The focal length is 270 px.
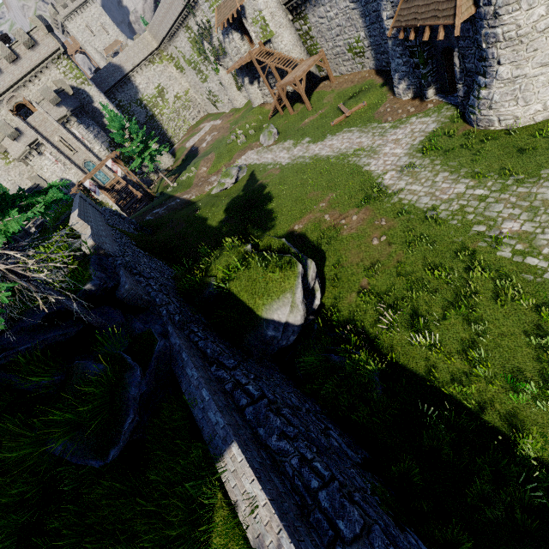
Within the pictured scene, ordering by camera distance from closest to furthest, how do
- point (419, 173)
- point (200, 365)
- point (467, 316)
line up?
point (200, 365) → point (467, 316) → point (419, 173)

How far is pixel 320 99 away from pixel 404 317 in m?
26.0

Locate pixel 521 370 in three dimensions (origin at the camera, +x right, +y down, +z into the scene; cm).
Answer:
(641, 249, 713)

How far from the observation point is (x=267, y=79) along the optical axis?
3409 centimetres

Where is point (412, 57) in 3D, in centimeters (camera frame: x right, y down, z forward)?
(843, -1332, 1681)

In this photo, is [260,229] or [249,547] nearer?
[249,547]

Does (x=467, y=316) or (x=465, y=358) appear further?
(x=467, y=316)

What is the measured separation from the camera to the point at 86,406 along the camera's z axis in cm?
541

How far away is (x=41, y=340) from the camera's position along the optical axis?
248 inches

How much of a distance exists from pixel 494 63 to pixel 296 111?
835 inches

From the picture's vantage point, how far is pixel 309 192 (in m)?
18.4

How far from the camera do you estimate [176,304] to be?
31.9ft

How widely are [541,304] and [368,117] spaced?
1769cm

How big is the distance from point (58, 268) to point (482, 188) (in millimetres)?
16710

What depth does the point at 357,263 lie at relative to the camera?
12.3 m

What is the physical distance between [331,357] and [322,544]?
528 cm

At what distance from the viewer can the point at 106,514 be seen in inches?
197

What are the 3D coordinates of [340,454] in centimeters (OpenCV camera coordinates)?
(149, 409, 625)

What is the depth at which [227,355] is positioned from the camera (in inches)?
323

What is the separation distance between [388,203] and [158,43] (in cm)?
5851

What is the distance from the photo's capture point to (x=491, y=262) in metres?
9.18

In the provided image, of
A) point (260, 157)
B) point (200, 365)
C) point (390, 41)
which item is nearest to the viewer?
point (200, 365)

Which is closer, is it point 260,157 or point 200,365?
point 200,365
